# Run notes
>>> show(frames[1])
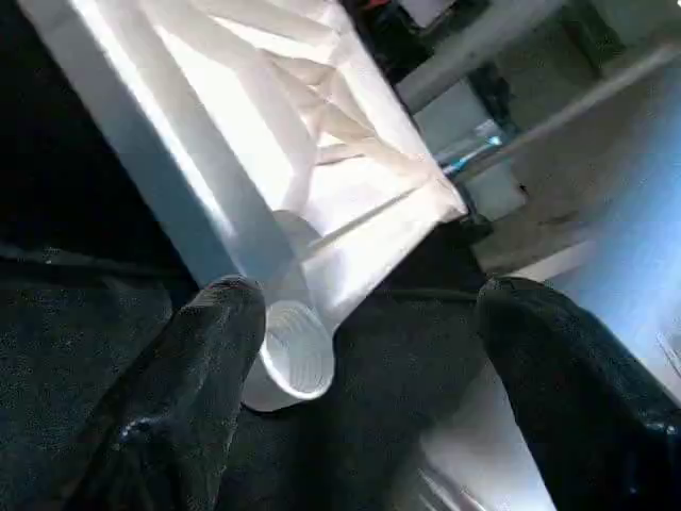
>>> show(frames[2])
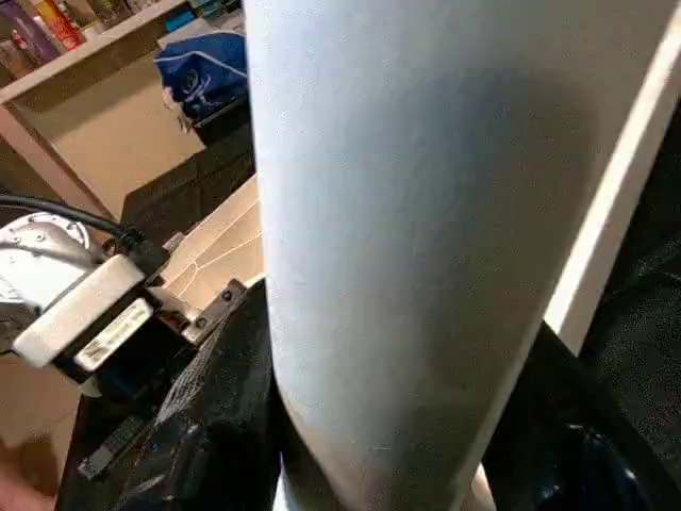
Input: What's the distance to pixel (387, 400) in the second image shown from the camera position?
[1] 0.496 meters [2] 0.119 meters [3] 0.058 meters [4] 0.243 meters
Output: [3]
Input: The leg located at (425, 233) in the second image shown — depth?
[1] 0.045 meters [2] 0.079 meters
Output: [1]
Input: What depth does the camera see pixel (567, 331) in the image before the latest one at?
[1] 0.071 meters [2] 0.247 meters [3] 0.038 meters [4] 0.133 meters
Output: [1]
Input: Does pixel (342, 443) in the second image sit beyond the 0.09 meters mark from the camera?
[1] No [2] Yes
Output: [1]
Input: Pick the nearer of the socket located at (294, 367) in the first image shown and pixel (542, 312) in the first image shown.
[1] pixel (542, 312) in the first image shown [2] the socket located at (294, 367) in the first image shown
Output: [1]
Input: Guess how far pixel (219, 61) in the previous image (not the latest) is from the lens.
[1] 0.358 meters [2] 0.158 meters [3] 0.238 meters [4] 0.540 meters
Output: [1]
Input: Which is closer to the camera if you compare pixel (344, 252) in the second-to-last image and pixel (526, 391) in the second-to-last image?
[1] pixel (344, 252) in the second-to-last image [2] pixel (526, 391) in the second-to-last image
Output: [2]
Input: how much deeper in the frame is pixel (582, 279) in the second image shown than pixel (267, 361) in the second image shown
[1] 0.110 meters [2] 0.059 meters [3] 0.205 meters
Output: [1]
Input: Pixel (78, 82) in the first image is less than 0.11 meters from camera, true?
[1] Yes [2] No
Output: [2]
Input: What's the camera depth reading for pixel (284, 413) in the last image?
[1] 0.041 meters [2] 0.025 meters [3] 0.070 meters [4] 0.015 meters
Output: [3]
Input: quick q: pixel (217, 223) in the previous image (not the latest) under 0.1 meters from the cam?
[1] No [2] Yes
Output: [1]
